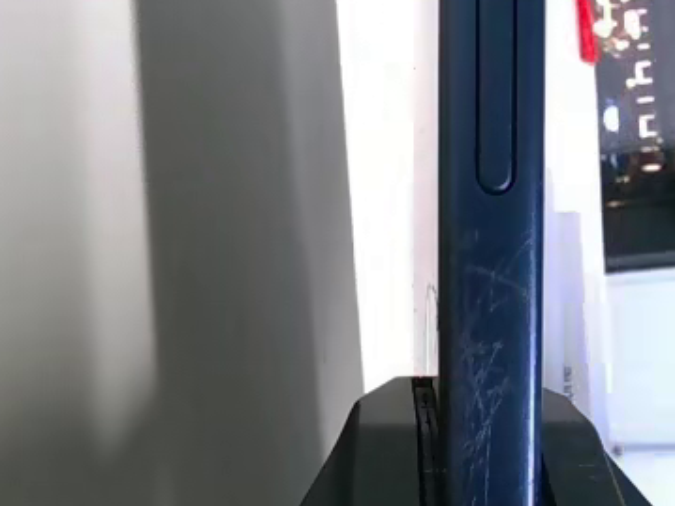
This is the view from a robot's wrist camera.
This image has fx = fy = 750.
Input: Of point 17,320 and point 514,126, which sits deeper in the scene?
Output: Point 17,320.
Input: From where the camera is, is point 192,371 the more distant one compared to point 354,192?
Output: No.
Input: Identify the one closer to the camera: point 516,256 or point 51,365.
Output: Point 516,256.
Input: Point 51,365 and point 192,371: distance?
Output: 31 millimeters.
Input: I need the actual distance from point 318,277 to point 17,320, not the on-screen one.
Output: 87 millimeters.
